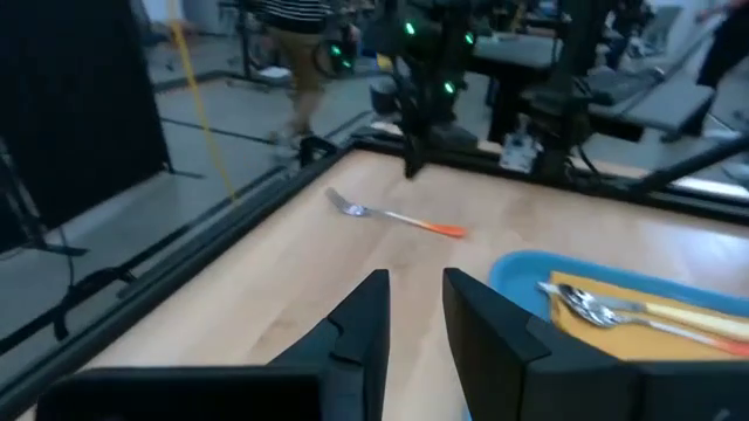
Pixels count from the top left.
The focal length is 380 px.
Q: left or right for the cream handle
A: right
Q: How far is the cream handle from the tool's pointing line, up or down, in the wrist camera image (mm)? Roughly is fine. Use signs: + is up.
A: -175
Q: lateral offset of the fork from the gripper fingers (mm)? Roughly is fine. Positive means right.
A: -53
Q: Report the distance the fork lies ahead of the fingertips along the gripper's heading. Answer in mm. Roughly is fine.
A: 428
Q: In the approach direction, what's the distance between the fingertips and the cream handle (mm)? Roughly is fine.
A: 212
